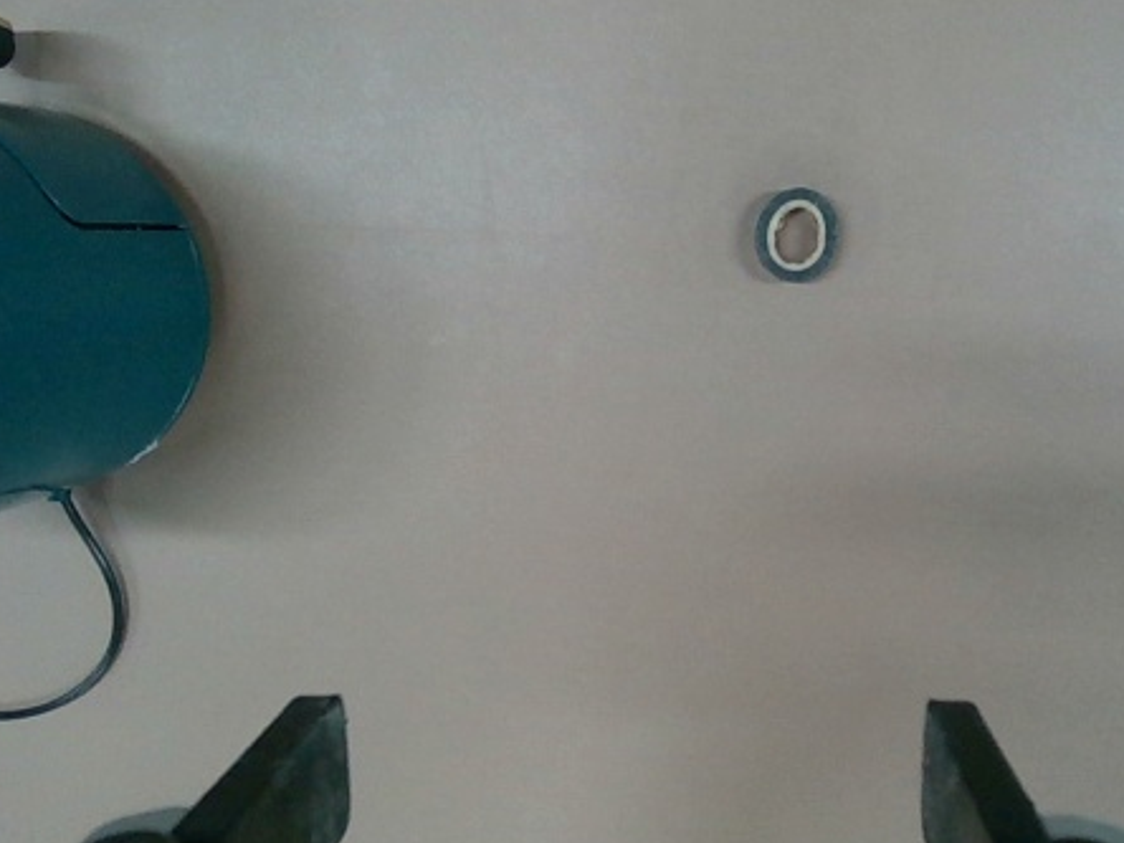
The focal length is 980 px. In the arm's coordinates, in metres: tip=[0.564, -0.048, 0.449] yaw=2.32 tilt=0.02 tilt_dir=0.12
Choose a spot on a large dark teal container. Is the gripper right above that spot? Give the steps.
Large dark teal container: at (6, 317)
Going straight down, the gripper lands at: (687, 419)
Offset right in the image ~ -0.296 m
Offset up in the image ~ 0.073 m
Image right, in the arm's axes = (cos(yaw), sin(yaw)) = (cos(2.32), sin(2.32)) = (-0.681, 0.732)
Image up, in the arm's axes = (-sin(yaw), cos(yaw)) = (-0.732, -0.681)
Move = offset right * image right + offset up * image up = -0.296 * (-0.681, 0.732) + 0.073 * (-0.732, -0.681) = (0.148, -0.266) m
New position = tip + move = (0.564, -0.048) + (0.148, -0.266) = (0.712, -0.314) m
Length of the move = sqrt(0.148**2 + (-0.266)**2) = 0.304 m
Lined up (within 0.02 m)? 0.304 >= 0.02, so no
